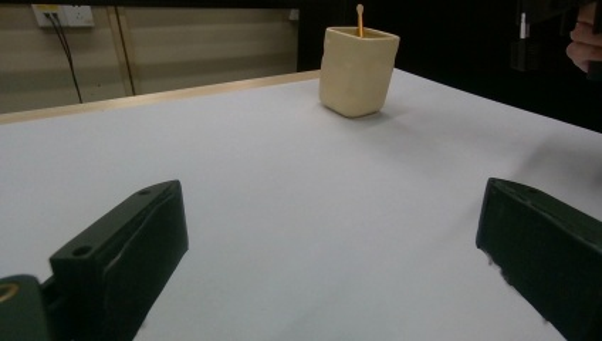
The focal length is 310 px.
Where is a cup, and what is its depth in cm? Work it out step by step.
Pixel: (355, 73)
Endpoints: (320, 67), (389, 77)
Span in pixels = sqrt((389 - 320)^2 + (77 - 67)^2) = 70 px
Physical span: about 9.7 cm
Depth = focal length * physical span / span in pixels = 310 * 9.7 / 70 = 43.0 cm
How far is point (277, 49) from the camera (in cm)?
176.2
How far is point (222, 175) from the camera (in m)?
0.299
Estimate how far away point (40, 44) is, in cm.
109.3
